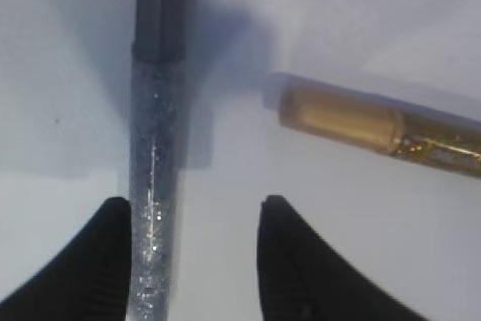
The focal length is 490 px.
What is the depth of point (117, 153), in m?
0.145
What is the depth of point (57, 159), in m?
0.144
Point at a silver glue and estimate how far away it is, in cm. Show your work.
Pixel: (154, 179)
Opposite edges: (130, 127), (183, 128)
Size in the image = √((183 - 130)² + (128 - 127)²) = 53 px
Actual size ≈ 1.5 cm
Depth = focal length · actual size / size in the image = 490 · 1.5 / 53 = 13.9 cm
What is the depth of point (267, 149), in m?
0.149
